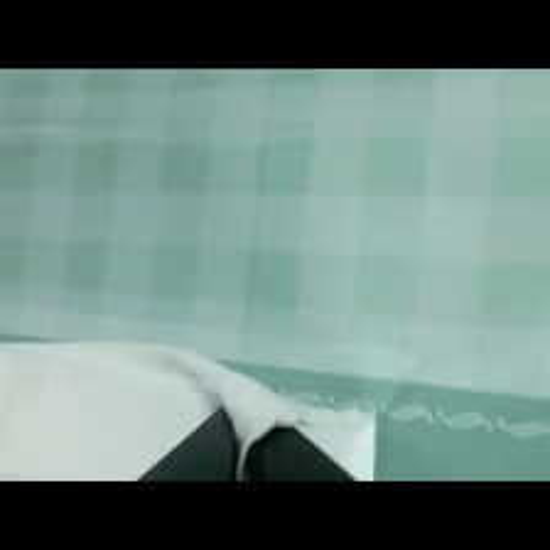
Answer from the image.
Estimate depth: the spot at pixel (207, 180). Answer: ~45.7 centimeters.
What distance is the spot at pixel (440, 362) from the camera at? Answer: ~39.0 centimeters.
Give me the range from the camera to the spot at pixel (362, 391). Answer: ~40.4 centimeters.
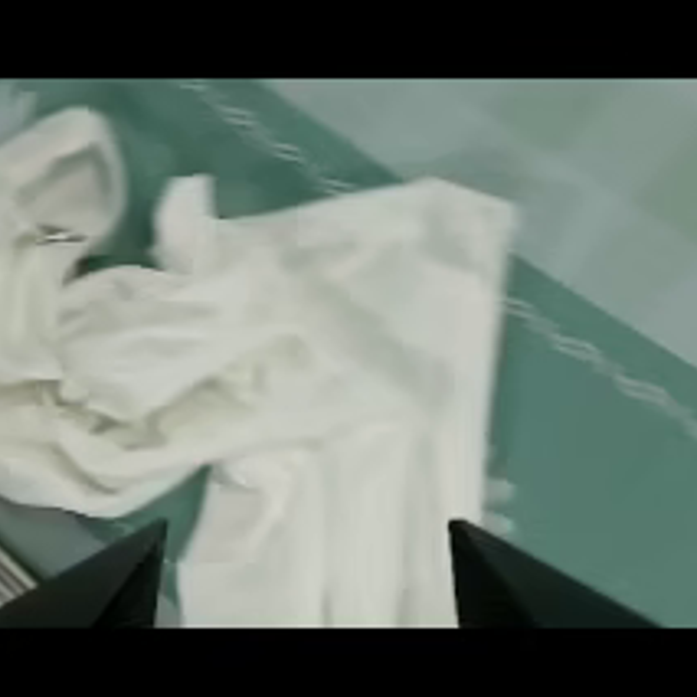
Estimate depth: the spot at pixel (351, 384). Answer: ~37.3 centimeters.
What distance is the spot at pixel (597, 351) from the camera at? Answer: ~34.3 centimeters.
Give me the range from the camera to the spot at pixel (83, 224). Answer: ~42.8 centimeters.
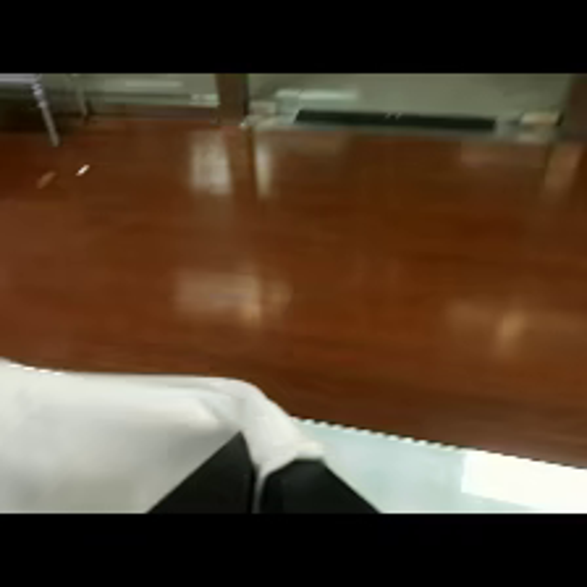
Estimate depth: the spot at pixel (195, 486). Answer: ~14.6 centimeters.
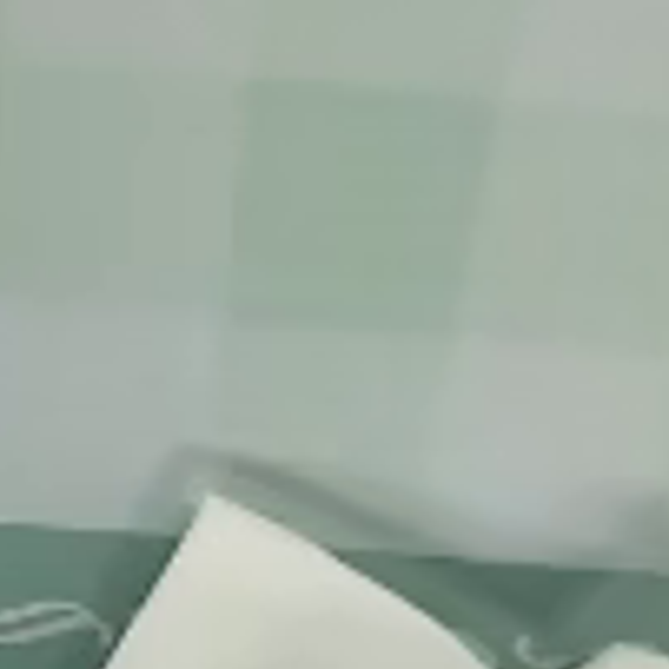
Estimate depth: the spot at pixel (599, 473). Answer: ~30.7 centimeters.
